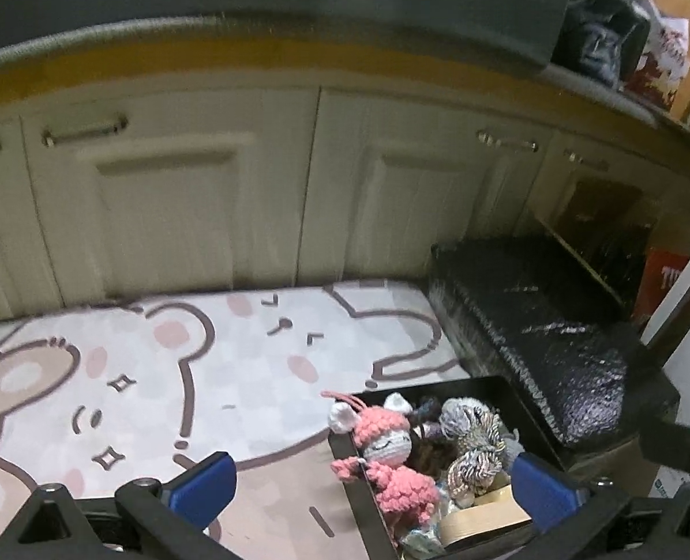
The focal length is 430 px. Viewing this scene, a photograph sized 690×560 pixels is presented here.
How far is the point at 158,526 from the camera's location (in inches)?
2.73

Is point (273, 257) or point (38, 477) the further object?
point (273, 257)

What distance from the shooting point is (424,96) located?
486 mm

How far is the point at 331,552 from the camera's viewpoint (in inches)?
12.53

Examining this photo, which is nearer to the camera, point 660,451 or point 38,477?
point 660,451

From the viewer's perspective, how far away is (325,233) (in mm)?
590

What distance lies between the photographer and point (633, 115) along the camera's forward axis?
0.527 meters

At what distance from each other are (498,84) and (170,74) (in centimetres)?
37.3

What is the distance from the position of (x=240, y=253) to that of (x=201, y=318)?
102 millimetres

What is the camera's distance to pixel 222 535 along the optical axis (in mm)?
318

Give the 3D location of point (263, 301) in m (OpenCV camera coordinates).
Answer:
(-0.112, 0.027, 0.583)

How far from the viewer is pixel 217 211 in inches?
20.59

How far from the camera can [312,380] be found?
0.490m

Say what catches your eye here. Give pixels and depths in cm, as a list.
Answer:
- pink crochet doll (394, 457): 33.9 cm
- tape roll (484, 517): 28.9 cm
- black open box (438, 390): 43.0 cm
- bear-pattern rug (143, 385): 44.3 cm

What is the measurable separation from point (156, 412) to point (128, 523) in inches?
15.08

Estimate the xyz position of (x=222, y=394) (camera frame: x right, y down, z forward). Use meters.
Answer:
(-0.138, 0.123, 0.451)

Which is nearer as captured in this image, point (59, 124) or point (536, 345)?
point (59, 124)

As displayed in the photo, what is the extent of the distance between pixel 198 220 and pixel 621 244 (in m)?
0.761
